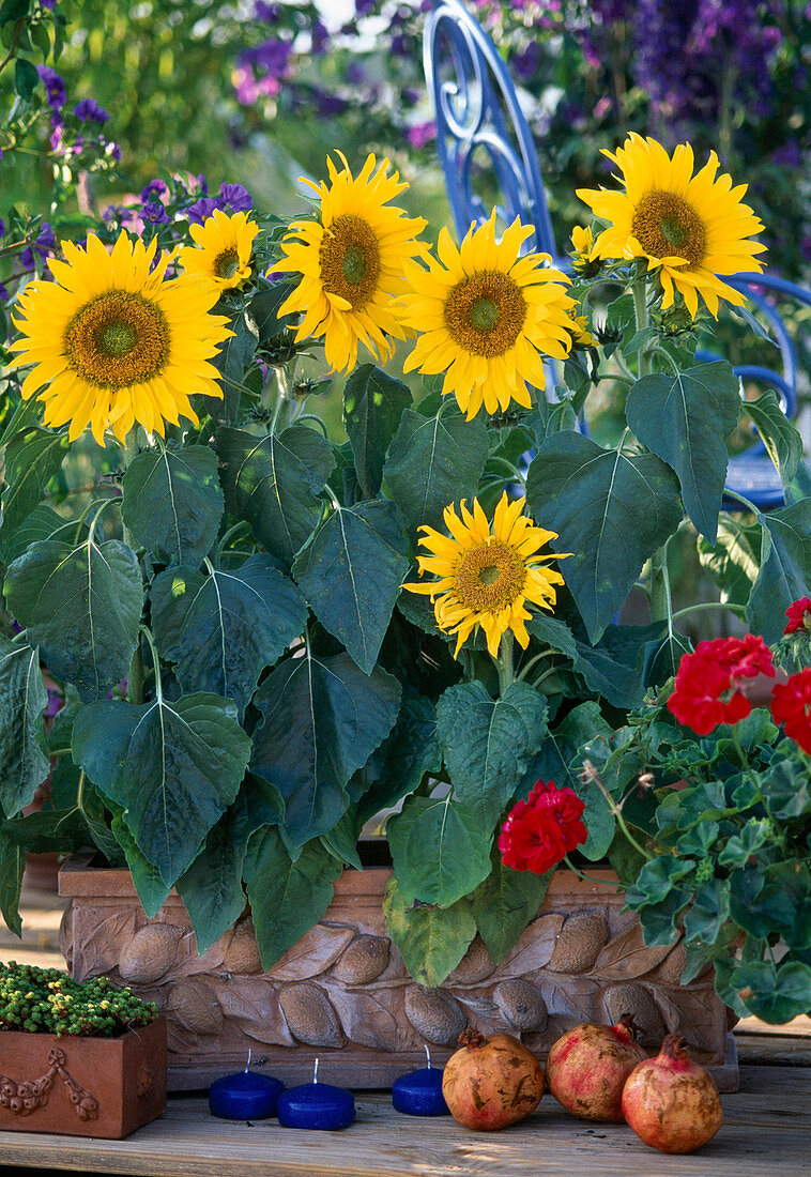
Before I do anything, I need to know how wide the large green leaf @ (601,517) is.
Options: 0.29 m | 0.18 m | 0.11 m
0.11 m
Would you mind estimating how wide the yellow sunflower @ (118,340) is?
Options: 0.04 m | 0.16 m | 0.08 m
0.16 m
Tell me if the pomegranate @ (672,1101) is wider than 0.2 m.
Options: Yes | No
No
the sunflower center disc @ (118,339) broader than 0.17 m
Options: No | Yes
No
